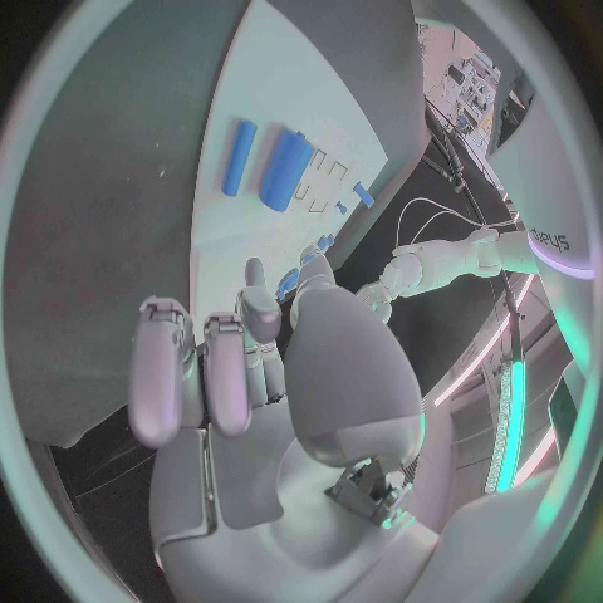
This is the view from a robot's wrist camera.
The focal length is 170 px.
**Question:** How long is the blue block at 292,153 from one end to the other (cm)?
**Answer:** about 6.0 cm

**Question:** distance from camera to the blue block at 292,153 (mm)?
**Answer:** about 123 mm

